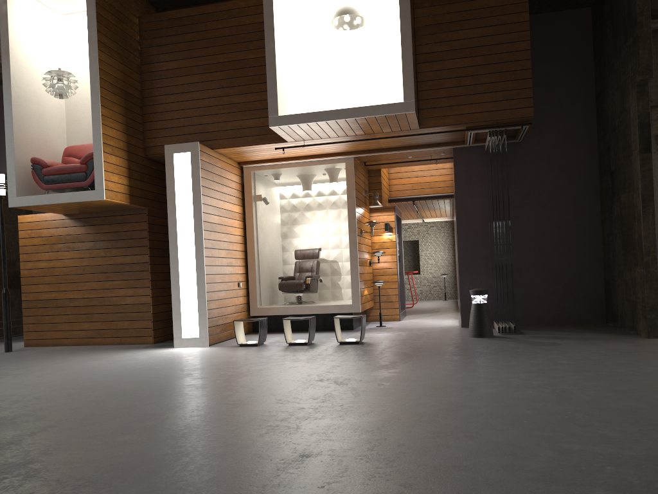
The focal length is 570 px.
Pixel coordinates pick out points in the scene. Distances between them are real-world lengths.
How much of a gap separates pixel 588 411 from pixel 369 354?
3426 millimetres

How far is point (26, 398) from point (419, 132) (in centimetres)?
626

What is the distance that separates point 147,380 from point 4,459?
250 cm

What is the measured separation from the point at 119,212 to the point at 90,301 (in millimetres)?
1572

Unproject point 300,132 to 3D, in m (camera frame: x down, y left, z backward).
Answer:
(-2.06, 0.41, -8.20)

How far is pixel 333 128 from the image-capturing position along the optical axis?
26.6 ft

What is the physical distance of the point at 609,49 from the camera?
27.0ft

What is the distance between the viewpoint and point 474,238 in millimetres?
9541

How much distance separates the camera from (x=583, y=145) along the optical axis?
9163 millimetres

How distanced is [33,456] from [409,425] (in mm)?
2294

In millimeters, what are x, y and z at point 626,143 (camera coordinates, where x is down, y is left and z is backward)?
(-1765, -3996, -7636)

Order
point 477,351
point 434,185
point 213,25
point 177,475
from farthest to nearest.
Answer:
point 434,185
point 213,25
point 477,351
point 177,475

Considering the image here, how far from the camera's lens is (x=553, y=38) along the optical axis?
9.24 m

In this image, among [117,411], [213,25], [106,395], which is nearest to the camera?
[117,411]

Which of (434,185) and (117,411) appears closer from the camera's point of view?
(117,411)

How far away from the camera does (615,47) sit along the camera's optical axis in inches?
311

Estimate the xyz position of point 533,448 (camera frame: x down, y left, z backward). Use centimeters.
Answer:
(94, -111, -310)

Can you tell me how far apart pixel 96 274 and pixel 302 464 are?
7.55m

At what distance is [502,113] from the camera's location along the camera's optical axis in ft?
26.5

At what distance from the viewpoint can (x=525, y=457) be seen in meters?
2.95

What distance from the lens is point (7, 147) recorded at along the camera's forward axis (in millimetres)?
8478

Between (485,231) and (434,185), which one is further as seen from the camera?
(434,185)

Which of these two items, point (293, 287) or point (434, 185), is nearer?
point (293, 287)
